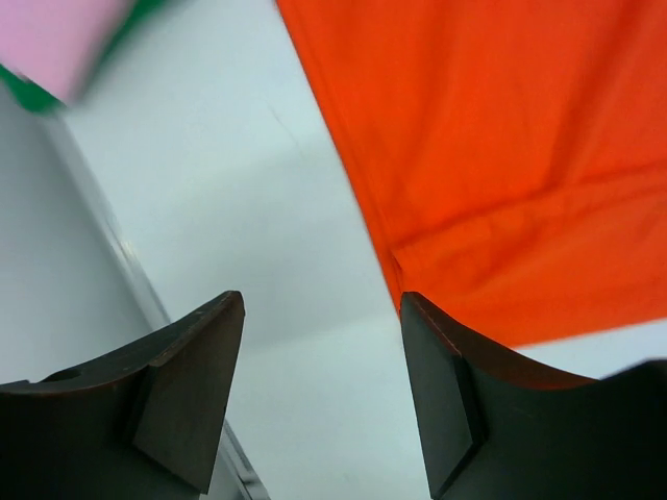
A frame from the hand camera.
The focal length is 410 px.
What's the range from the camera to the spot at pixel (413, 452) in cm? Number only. 35.7
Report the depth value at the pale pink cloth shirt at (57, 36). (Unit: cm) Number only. 26.9
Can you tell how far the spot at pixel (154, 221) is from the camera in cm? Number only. 34.1
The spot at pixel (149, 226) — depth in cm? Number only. 34.3
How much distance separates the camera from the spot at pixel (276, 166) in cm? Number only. 30.5
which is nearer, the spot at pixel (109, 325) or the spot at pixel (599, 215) spot at pixel (599, 215)
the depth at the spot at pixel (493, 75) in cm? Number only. 25.6
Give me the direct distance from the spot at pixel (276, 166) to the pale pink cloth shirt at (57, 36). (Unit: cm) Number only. 16.5
